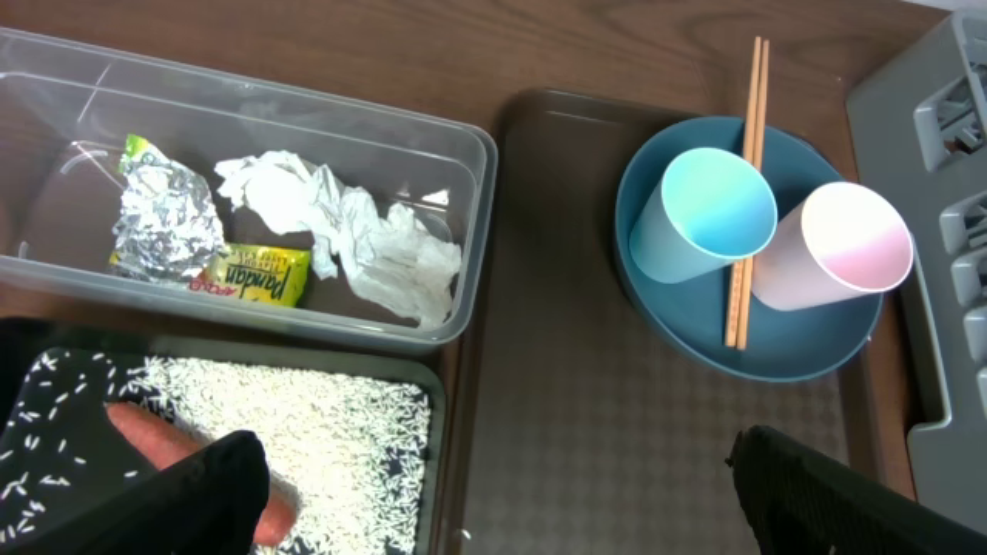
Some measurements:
Which sideways nudge to the pink cup seen at x=838, y=255 is the risky one with the foil wrapper seen at x=170, y=225 nearby, left or right from the camera's view?
(1) right (2) left
Answer: 2
If the foil wrapper seen at x=170, y=225 and the pink cup seen at x=838, y=255 are sorted by x with reverse=True, which ends up last, the foil wrapper seen at x=170, y=225 or the pink cup seen at x=838, y=255?
(1) the pink cup (2) the foil wrapper
Answer: 2
